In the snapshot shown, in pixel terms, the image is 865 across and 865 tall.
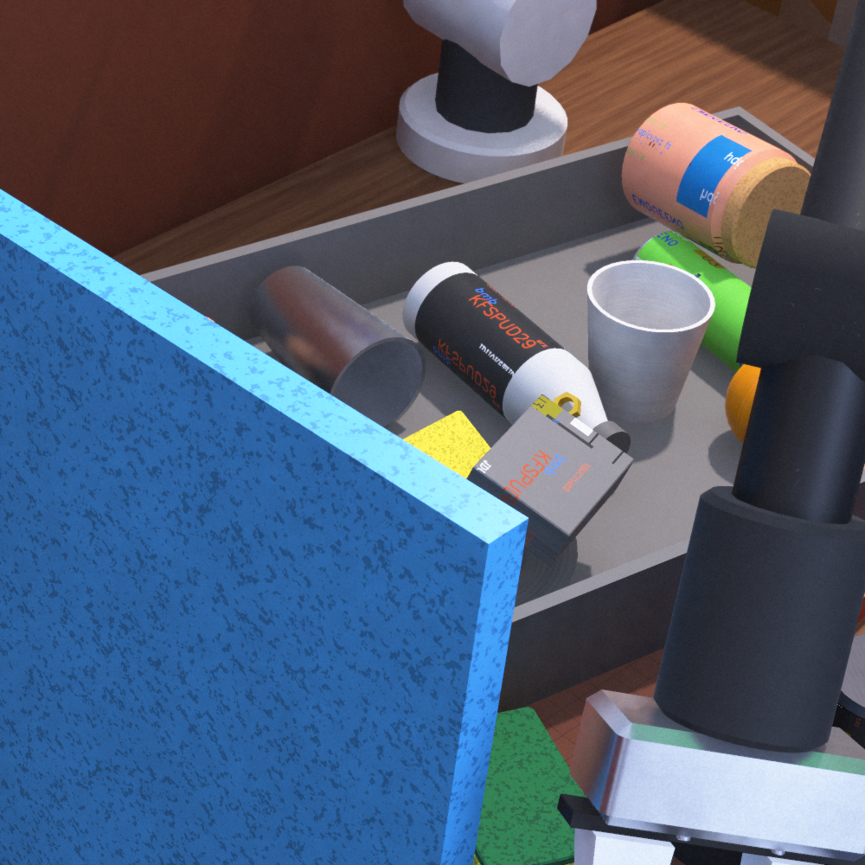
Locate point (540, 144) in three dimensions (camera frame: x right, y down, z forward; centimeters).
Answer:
(8.3, -22.2, 191.4)

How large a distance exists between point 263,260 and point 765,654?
0.92m

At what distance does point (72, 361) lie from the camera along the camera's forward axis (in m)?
0.91

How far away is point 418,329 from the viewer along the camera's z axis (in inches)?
66.93

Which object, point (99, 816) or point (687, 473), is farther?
point (687, 473)

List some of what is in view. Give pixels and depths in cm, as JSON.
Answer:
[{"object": "cup", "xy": [641, 356], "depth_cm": 164.2}, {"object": "bottle", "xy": [499, 349], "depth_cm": 164.3}]

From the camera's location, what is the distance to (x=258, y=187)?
75.66 inches

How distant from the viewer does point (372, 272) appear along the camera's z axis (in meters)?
1.75

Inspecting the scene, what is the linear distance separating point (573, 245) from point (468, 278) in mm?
187

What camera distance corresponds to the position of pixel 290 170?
1.94 metres

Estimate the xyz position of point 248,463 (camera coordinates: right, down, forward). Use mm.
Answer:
(-64, 11, 858)

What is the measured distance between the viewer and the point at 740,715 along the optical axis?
2.668 ft

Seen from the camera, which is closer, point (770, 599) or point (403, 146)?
point (770, 599)

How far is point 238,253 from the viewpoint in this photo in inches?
65.80

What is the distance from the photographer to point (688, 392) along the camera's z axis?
5.645ft

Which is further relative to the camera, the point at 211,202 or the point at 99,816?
the point at 211,202

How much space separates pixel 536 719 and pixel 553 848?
0.10 meters

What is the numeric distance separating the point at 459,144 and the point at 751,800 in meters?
1.13
